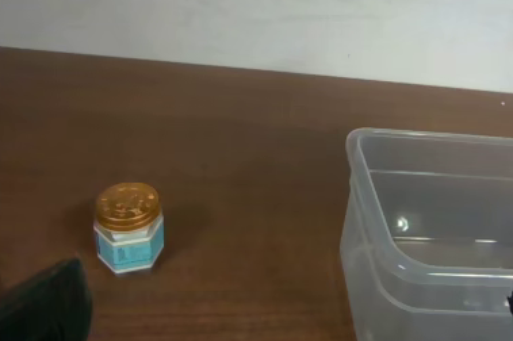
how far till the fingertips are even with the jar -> 151 millimeters
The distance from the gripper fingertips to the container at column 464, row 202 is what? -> 286 millimeters
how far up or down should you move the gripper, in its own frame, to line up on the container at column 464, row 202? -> down 138 millimeters
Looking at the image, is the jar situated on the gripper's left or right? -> left
